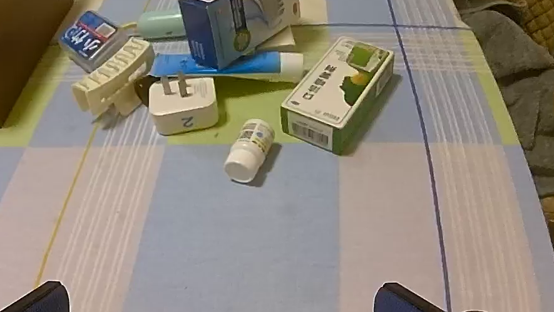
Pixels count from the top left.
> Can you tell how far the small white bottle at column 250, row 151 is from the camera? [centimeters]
36.1
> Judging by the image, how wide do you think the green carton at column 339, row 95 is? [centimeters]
6.8
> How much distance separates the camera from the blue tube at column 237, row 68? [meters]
0.419
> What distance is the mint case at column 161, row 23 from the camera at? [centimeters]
50.4
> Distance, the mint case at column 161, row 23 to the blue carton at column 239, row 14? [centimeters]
13.6
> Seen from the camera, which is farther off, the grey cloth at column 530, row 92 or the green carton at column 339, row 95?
grey cloth
